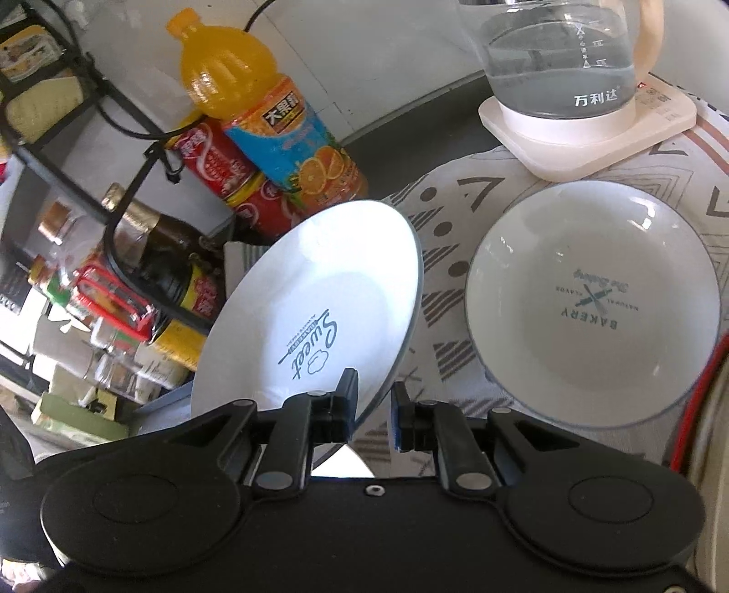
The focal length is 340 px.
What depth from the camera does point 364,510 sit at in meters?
0.050

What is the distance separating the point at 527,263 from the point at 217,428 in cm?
22.5

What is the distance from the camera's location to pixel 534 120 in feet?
0.793

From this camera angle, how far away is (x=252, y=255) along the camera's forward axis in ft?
1.155

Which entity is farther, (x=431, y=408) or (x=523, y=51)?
(x=523, y=51)

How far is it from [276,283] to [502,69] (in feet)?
0.836

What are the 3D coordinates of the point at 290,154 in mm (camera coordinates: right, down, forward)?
(-79, -141, 296)

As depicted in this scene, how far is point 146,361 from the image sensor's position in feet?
1.127

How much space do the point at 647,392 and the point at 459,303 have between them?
155mm

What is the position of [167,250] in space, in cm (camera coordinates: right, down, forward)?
(-20.9, -5.3, 29.7)

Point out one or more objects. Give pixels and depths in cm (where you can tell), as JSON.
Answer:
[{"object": "orange juice bottle", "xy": [274, 132], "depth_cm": 27.4}, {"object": "patterned cloth", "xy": [456, 256], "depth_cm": 27.9}, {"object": "glass kettle", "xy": [561, 59]}]

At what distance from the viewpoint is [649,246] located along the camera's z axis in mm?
187

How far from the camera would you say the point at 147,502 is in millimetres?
42

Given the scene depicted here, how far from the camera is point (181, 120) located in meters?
0.311

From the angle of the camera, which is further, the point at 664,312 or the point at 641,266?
the point at 641,266

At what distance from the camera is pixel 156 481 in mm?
49

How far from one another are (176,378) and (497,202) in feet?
1.368
